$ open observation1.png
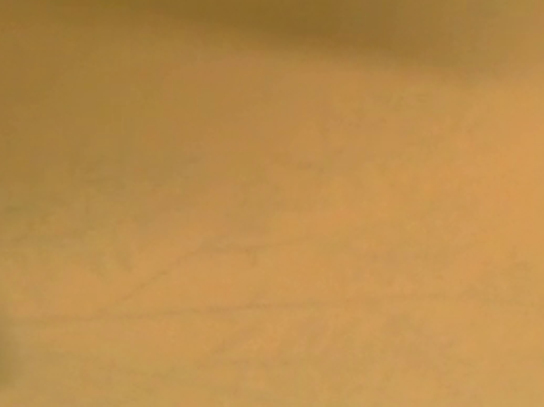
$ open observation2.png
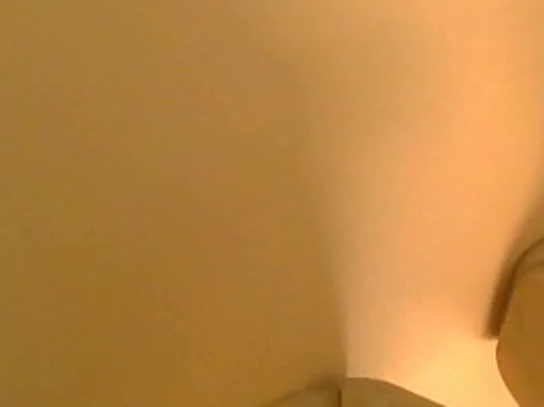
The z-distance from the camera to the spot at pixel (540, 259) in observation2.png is four inches.
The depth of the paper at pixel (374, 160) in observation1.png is five inches.
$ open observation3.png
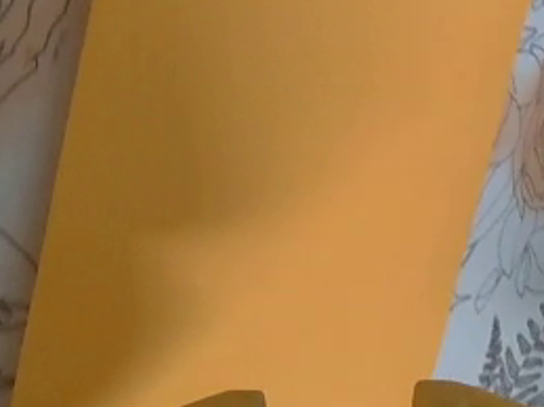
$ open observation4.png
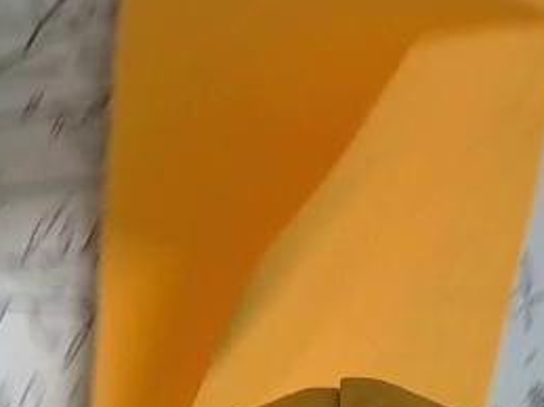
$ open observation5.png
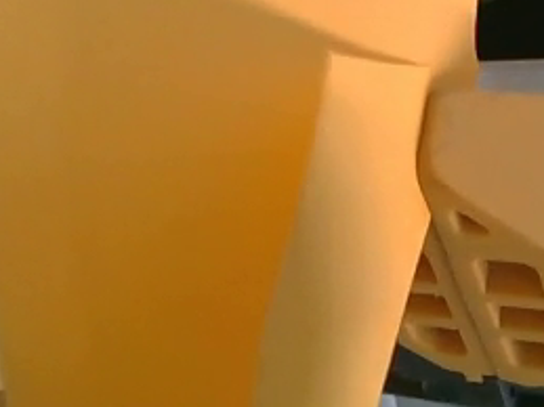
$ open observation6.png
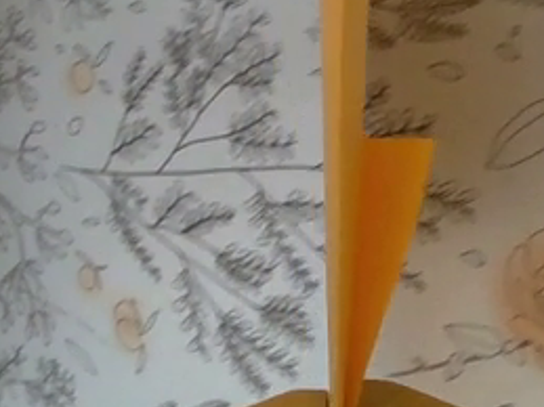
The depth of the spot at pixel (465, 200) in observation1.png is five inches.
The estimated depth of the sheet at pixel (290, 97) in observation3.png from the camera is four inches.
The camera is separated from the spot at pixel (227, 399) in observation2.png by three inches.
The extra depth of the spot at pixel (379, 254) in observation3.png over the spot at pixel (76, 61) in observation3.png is two inches.
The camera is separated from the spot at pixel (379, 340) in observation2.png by four inches.
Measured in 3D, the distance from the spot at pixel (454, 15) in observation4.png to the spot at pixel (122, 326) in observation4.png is three inches.
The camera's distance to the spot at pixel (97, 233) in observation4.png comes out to five inches.
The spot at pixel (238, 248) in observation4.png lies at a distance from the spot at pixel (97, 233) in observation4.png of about one inch.
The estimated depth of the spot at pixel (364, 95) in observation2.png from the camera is three inches.
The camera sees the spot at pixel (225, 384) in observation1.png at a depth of five inches.
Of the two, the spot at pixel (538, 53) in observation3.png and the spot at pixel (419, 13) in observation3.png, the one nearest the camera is the spot at pixel (419, 13) in observation3.png.
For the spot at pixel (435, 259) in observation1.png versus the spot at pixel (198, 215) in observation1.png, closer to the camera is the spot at pixel (198, 215) in observation1.png.
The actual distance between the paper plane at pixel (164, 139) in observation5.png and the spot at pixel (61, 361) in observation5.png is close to one inch.
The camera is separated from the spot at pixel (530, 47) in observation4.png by six inches.
